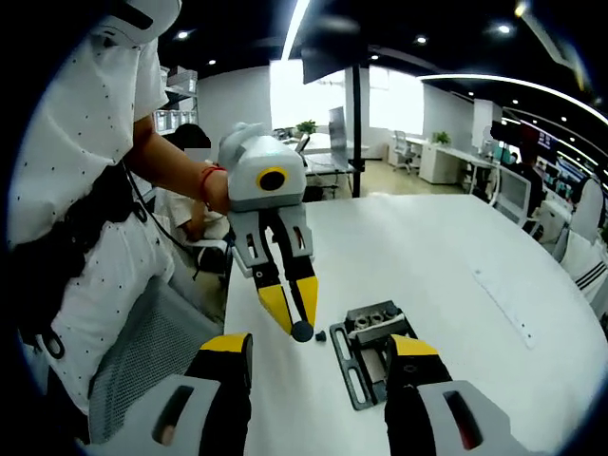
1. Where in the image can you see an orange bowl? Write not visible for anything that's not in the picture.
not visible
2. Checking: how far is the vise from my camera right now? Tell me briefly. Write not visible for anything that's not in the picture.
From the lens, the vise is about 9.8 in away.
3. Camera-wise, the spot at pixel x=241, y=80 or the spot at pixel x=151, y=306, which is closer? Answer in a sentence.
Of the spot at pixel x=241, y=80 and the spot at pixel x=151, y=306, the one in front from the camera's view is the spot at pixel x=151, y=306.
